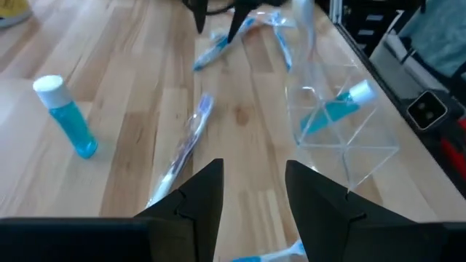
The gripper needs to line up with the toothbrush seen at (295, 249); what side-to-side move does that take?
4.7 centimetres right.
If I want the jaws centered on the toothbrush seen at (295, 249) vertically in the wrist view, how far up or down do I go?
12.5 centimetres down.
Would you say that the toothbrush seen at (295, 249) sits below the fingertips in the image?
Yes.
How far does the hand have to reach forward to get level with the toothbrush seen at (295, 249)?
About 7.4 centimetres.
